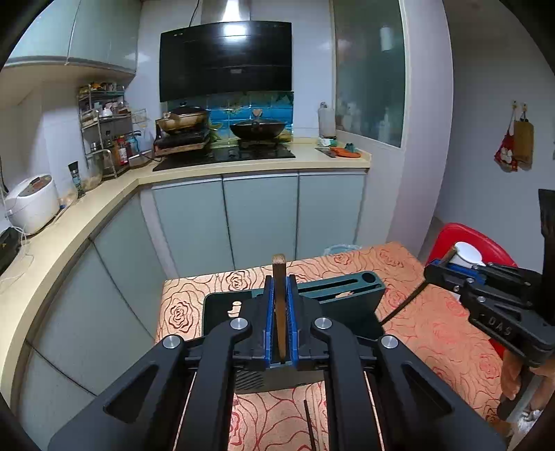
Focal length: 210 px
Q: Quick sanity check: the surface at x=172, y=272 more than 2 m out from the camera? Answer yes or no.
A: no
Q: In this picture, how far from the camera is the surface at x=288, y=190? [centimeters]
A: I'd say 104.4 cm.
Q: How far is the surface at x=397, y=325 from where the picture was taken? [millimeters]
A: I'd estimate 346 mm.
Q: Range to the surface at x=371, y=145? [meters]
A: I'd say 0.982 m.
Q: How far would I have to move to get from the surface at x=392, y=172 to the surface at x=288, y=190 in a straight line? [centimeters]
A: Roughly 51.3 cm in a straight line.
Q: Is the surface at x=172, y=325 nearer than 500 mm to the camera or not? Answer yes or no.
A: yes
